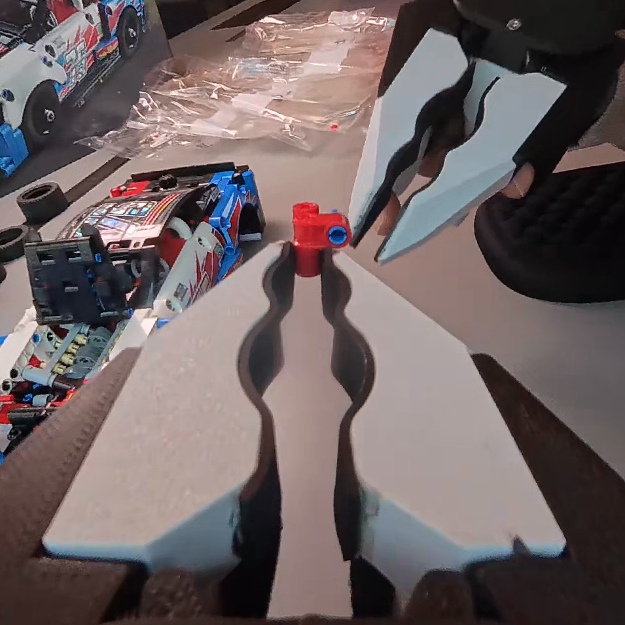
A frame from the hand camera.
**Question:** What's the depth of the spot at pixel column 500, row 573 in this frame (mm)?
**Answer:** 63 mm

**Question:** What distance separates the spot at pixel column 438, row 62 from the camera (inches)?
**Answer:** 8.8 in

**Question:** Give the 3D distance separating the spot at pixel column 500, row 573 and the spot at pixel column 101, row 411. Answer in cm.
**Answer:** 6.1 cm

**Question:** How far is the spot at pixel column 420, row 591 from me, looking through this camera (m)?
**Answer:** 0.060 m

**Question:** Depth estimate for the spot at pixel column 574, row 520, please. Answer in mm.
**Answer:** 68 mm

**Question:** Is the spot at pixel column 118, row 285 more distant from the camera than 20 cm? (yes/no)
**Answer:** yes

